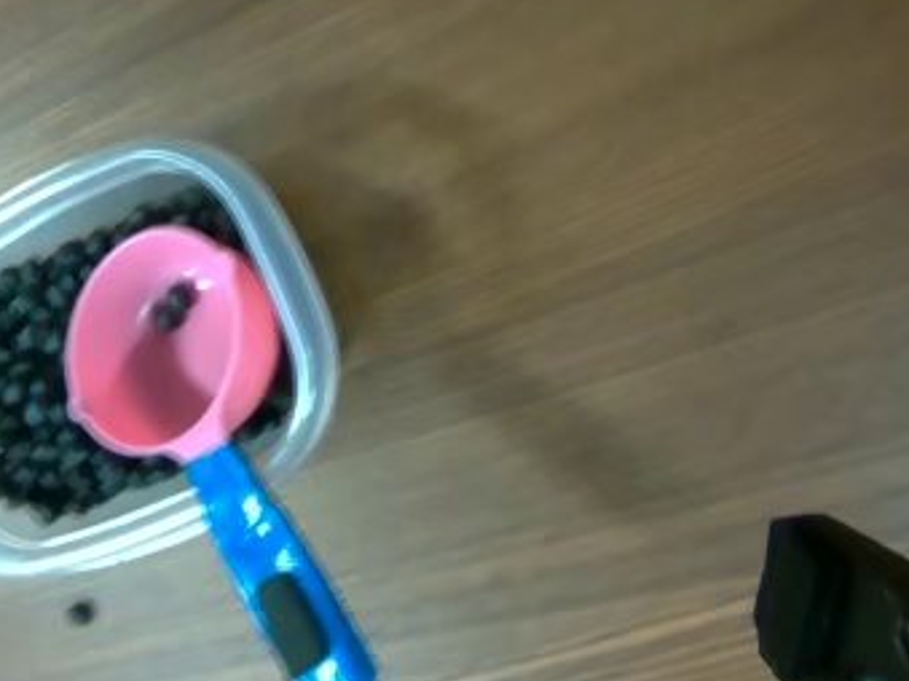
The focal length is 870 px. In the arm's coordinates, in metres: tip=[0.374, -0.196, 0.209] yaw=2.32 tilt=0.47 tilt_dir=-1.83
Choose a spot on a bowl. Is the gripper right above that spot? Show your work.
Bowl: at (79, 197)
Where the gripper would land: (527, 311)
Offset right in the picture ≈ -0.139 m
Offset up in the picture ≈ 0.040 m
Picture right, in the arm's axes = (cos(yaw), sin(yaw)) = (cos(2.32), sin(2.32)) = (-0.681, 0.732)
Picture up, in the arm's axes = (-sin(yaw), cos(yaw)) = (-0.732, -0.681)
Move = offset right × picture right + offset up × picture up = -0.139 × (-0.681, 0.732) + 0.040 × (-0.732, -0.681) = (0.065, -0.129) m
Target = tip + move = (0.374, -0.196) + (0.065, -0.129) = (0.439, -0.325) m
Distance to move = √(0.065² + (-0.129)²) = 0.144 m
Lined up (within 0.02 m)? 0.144 ≥ 0.02, so no
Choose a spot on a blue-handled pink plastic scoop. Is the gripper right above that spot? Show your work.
Blue-handled pink plastic scoop: at (167, 382)
Where the gripper would land: (527, 311)
Offset right in the picture ≈ -0.119 m
Offset up in the picture ≈ -0.024 m
Picture right, in the arm's axes = (cos(yaw), sin(yaw)) = (cos(2.32), sin(2.32)) = (-0.681, 0.732)
Picture up, in the arm's axes = (-sin(yaw), cos(yaw)) = (-0.732, -0.681)
Move = offset right × picture right + offset up × picture up = -0.119 × (-0.681, 0.732) + (-0.024) × (-0.732, -0.681) = (0.099, -0.071) m
Target = tip + move = (0.374, -0.196) + (0.099, -0.071) = (0.473, -0.267) m
Distance to move = √(0.099² + (-0.071)²) = 0.122 m
Lined up (within 0.02 m)? 0.122 ≥ 0.02, so no
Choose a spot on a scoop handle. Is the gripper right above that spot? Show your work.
Scoop handle: at (280, 580)
Where the gripper would land: (527, 311)
Offset right in the picture ≈ -0.056 m
Offset up in the picture ≈ -0.062 m
Picture right, in the arm's axes = (cos(yaw), sin(yaw)) = (cos(2.32), sin(2.32)) = (-0.681, 0.732)
Picture up, in the arm's axes = (-sin(yaw), cos(yaw)) = (-0.732, -0.681)
Move = offset right × picture right + offset up × picture up = -0.056 × (-0.681, 0.732) + (-0.062) × (-0.732, -0.681) = (0.084, 0.001) m
Target = tip + move = (0.374, -0.196) + (0.084, 0.001) = (0.458, -0.195) m
Distance to move = √(0.084² + 0.001²) = 0.084 m
Lined up (within 0.02 m)? 0.084 ≥ 0.02, so no
